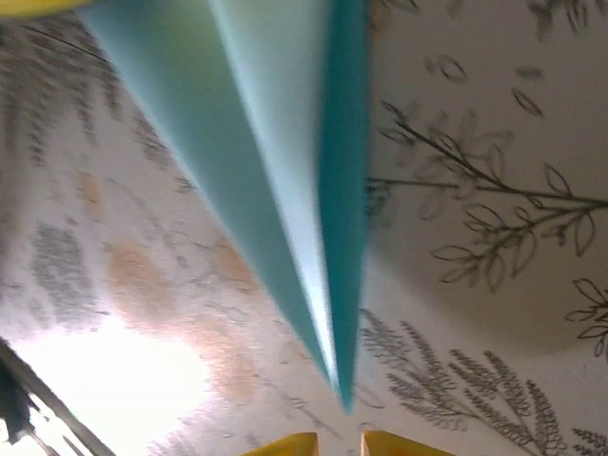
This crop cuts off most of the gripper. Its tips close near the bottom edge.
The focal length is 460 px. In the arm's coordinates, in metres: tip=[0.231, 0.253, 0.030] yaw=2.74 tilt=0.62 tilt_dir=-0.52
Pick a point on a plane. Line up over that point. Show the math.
Plane: at (279, 174)
Spot straight below the gripper: (393, 397)
Offset right in the picture: about -0.026 m
Offset up in the picture: about 0.052 m
Picture right, in the arm's axes = (cos(yaw), sin(yaw)) = (cos(2.74), sin(2.74)) = (-0.920, 0.391)
Picture up, in the arm's axes = (-sin(yaw), cos(yaw)) = (-0.391, -0.920)
Move = offset right * picture right + offset up * picture up = -0.026 * (-0.920, 0.391) + 0.052 * (-0.391, -0.920) = (0.004, -0.058) m
New position = tip + move = (0.231, 0.253) + (0.004, -0.058) = (0.235, 0.195) m
Length of the move = sqrt(0.004^2 + (-0.058)^2) = 0.058 m
Lined up before the move (within 0.02 m)? 0.058 >= 0.02, so no
